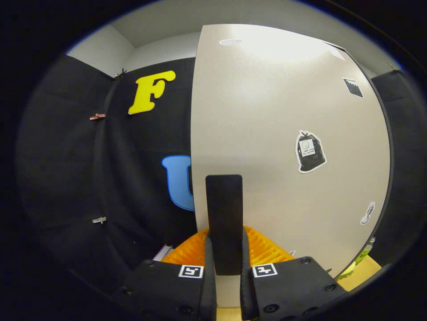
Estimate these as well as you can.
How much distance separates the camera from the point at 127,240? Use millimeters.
637 mm.
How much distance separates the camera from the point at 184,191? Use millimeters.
621 mm.
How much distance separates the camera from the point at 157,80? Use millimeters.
646 mm.
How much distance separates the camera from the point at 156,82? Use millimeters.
647 mm.
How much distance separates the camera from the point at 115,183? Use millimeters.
664 mm.
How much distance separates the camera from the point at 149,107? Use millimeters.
651 mm.
